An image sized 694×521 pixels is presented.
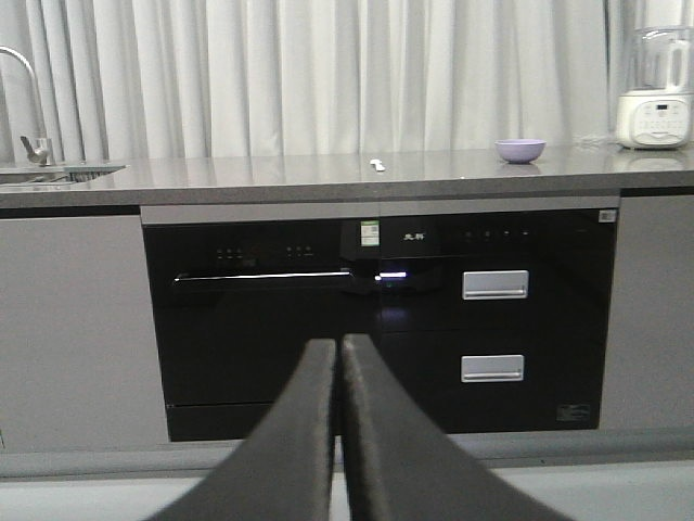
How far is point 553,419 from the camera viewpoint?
147.6 cm

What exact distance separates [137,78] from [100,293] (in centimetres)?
87.9

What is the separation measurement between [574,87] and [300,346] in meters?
1.309

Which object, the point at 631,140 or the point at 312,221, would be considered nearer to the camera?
the point at 312,221

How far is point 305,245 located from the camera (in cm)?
133.5

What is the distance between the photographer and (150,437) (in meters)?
1.469

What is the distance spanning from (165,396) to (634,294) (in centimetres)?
124.7

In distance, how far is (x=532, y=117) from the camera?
188.4 centimetres

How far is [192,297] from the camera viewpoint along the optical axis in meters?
1.358

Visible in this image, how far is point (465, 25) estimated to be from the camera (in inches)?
71.40

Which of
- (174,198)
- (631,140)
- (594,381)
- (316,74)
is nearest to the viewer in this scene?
(174,198)

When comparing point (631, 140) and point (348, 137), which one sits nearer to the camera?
point (631, 140)

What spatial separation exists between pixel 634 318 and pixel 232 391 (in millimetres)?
1066

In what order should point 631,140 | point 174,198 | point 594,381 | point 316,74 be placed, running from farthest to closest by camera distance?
1. point 316,74
2. point 631,140
3. point 594,381
4. point 174,198

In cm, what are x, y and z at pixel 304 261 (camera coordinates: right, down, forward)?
(-8.0, 5.9, 134.5)

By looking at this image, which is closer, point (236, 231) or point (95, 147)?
point (236, 231)

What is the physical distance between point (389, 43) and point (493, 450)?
4.320 ft

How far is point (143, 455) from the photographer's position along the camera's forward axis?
56.89 inches

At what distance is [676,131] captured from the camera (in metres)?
1.603

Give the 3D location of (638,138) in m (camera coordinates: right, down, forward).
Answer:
(0.918, -0.302, 1.645)

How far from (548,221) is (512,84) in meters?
0.739

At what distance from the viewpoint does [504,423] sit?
147.9 centimetres

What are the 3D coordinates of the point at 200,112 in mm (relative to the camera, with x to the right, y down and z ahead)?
(-480, -442, 1898)
